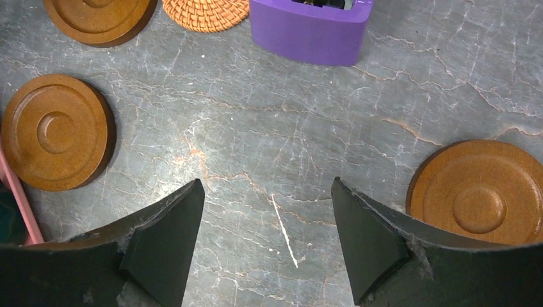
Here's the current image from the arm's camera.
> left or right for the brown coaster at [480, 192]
right
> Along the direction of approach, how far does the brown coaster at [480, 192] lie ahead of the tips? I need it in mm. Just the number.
35
